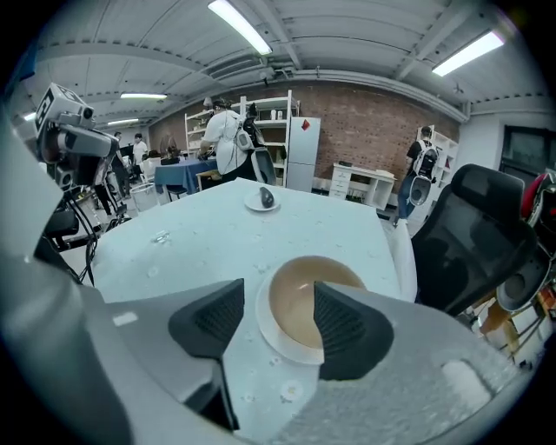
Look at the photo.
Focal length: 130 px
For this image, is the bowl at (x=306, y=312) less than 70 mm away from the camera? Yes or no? no
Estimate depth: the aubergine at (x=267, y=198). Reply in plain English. From the viewpoint of this photo, the aubergine at (x=267, y=198) is 411 mm away.
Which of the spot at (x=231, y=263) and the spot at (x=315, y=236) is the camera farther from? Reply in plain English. Comparing the spot at (x=231, y=263) with the spot at (x=315, y=236), the object at greater depth is the spot at (x=315, y=236).
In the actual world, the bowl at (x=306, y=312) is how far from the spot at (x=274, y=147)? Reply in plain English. The bowl at (x=306, y=312) and the spot at (x=274, y=147) are 3030 mm apart.
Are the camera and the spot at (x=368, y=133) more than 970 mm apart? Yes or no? yes
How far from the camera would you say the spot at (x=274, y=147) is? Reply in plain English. The range from the camera to the spot at (x=274, y=147) is 2678 mm.
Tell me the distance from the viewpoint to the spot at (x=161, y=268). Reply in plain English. The camera's distance to the spot at (x=161, y=268) comes out to 188 mm.
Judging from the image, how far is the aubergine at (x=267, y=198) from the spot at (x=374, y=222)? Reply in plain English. The estimated distance from the spot at (x=374, y=222) to the aubergine at (x=267, y=198) is 362 mm.
